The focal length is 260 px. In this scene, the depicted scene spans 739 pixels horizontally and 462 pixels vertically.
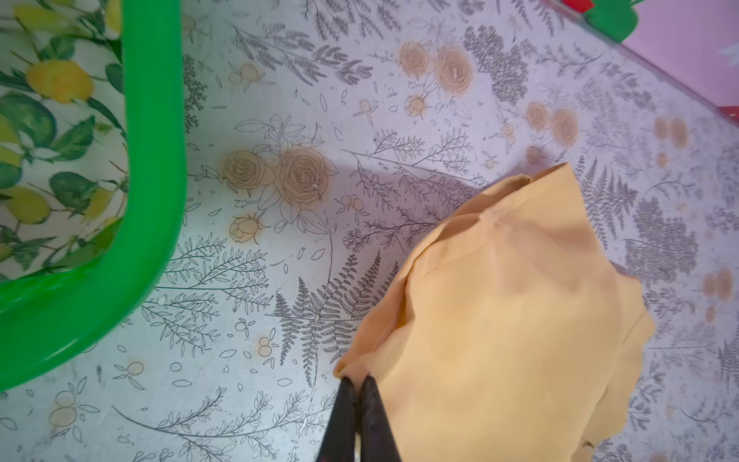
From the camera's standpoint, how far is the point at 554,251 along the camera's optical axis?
0.23 m

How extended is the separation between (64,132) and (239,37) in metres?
0.11

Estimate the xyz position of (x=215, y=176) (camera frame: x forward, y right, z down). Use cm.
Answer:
(17.4, -9.8, -3.9)

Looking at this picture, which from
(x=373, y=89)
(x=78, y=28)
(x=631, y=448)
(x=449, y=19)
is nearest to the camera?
(x=78, y=28)

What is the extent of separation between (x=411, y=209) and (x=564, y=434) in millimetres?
255

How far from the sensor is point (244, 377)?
0.588ft

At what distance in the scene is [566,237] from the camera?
24.5cm

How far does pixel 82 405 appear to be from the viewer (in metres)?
0.15

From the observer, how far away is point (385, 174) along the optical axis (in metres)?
0.21

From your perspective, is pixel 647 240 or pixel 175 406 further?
pixel 647 240

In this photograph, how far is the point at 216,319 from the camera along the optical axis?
174mm

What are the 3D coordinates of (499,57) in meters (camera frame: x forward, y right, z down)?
(0.243, 0.131, -0.160)

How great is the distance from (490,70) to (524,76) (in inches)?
1.62

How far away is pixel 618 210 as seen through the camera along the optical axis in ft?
0.95

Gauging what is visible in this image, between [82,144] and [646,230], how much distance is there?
51.8 cm

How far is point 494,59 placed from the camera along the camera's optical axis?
0.790 feet

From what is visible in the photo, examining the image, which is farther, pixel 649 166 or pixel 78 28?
pixel 649 166

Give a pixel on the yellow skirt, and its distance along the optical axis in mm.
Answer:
(500, 320), 216 mm
